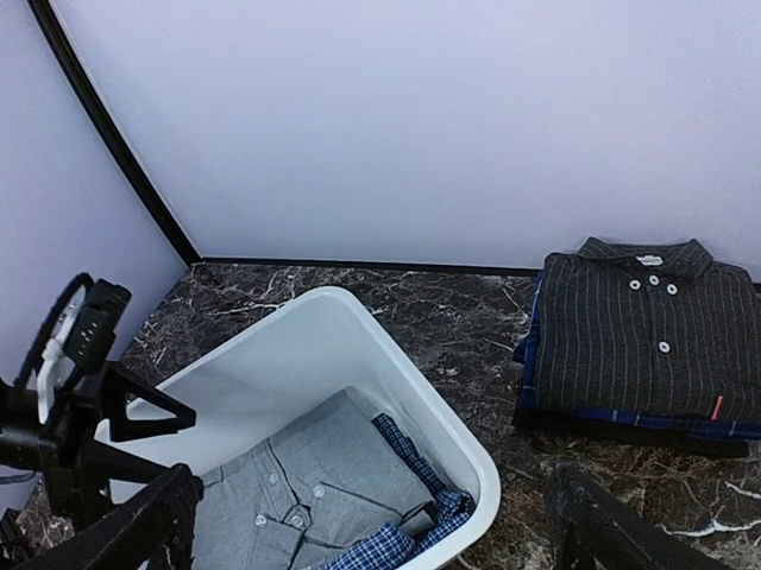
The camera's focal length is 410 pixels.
- From the jaws, how far left or right is the small white label, in centimetres? Positive means right.
= 31.7
- From the jaws, how far left or right is the dark pinstriped shirt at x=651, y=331, in centimetres? Use signs: + is right.
= 26.3
- Tool tip moves 13 centimetres along its heading. Still short of the small white label afterwards? Answer yes or no.
= Yes.
- what is distance of the dark pinstriped shirt to the camera
Answer in centimetres.
= 31.9
